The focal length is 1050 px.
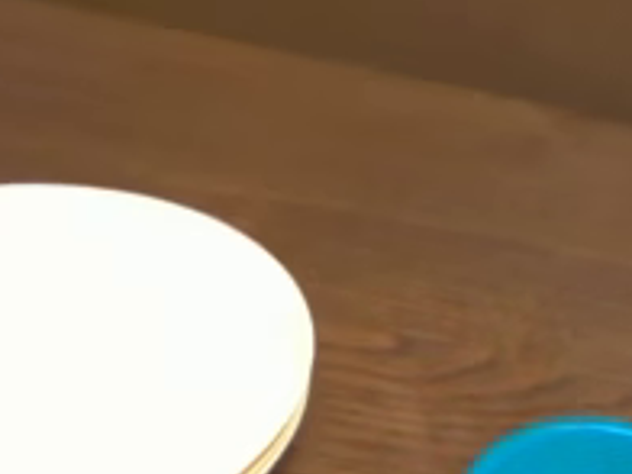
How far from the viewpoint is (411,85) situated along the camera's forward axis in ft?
2.022

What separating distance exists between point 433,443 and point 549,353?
0.073 m

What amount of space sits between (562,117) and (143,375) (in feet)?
1.042

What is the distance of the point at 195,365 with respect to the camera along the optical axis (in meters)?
0.373

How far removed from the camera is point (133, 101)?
1.871 ft

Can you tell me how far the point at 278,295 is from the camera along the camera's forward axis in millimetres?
382

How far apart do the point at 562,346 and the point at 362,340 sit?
78 millimetres

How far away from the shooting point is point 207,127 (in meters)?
0.550

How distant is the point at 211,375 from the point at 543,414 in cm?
11.5

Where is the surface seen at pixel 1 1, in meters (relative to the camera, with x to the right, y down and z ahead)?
(-0.176, -0.137, 0.676)

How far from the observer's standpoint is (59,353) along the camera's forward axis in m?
0.379

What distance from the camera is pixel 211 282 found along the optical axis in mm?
397

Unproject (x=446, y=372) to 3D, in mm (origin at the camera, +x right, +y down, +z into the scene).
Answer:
(49, 50, 388)

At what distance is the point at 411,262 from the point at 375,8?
24.1cm

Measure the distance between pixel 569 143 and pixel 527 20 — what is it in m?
0.087

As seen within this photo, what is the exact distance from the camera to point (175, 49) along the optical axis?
2.076 feet

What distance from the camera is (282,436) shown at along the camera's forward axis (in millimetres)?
334

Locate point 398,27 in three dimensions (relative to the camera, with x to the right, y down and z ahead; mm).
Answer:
(51, -127, 643)
